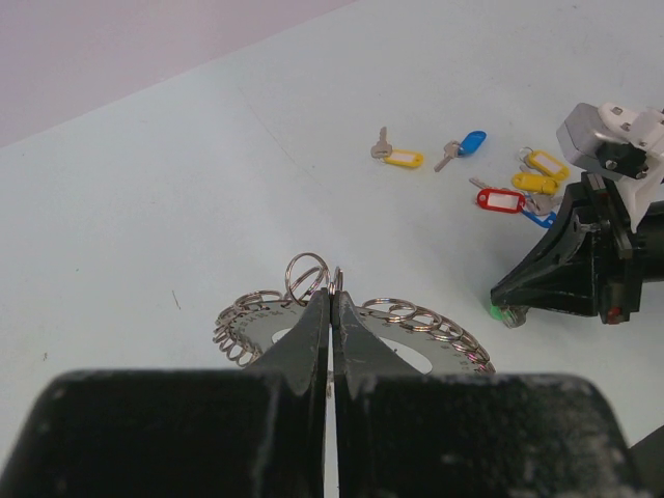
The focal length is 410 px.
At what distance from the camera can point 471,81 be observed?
0.543 m

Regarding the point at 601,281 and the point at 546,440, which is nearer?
the point at 546,440

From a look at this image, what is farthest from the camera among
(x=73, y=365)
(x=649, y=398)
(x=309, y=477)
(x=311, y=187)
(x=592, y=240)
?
(x=311, y=187)

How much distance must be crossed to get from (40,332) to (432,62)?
1.919 ft

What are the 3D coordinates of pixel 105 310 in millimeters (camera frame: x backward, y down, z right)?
(-419, 61, -240)

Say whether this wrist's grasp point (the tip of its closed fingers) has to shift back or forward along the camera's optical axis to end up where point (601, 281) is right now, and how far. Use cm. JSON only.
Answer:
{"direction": "forward", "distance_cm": 13.1}

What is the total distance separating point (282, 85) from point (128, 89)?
240 mm

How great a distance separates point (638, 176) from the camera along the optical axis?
0.232 m

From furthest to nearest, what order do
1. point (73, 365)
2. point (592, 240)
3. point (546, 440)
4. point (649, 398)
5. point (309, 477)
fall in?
point (73, 365)
point (649, 398)
point (592, 240)
point (309, 477)
point (546, 440)

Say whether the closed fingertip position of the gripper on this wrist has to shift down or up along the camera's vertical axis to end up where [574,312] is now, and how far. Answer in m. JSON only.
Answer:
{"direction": "down", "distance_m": 0.031}

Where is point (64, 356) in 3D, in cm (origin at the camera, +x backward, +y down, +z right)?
(-39.6, 10.3, -26.8)

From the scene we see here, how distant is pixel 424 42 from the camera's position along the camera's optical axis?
59.9 centimetres

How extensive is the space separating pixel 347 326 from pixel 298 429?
59 mm

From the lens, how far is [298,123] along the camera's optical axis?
53.5 centimetres

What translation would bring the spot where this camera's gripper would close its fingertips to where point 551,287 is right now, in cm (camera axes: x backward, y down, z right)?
(-16.6, 1.0, 17.1)

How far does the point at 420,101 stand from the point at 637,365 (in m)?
0.381

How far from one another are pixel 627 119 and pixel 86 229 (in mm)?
528

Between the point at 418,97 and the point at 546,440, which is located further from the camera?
the point at 418,97

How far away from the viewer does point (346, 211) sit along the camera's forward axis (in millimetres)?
452

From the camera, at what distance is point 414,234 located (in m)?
0.427

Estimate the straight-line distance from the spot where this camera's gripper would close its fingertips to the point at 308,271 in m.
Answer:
0.270

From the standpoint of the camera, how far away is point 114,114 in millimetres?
588

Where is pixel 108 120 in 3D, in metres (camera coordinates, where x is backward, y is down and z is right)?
(-0.582, -0.190, -0.329)

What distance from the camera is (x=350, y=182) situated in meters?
0.473

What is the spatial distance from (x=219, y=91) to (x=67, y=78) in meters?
0.206

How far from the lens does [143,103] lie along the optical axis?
595 millimetres

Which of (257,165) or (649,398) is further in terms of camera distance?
(257,165)
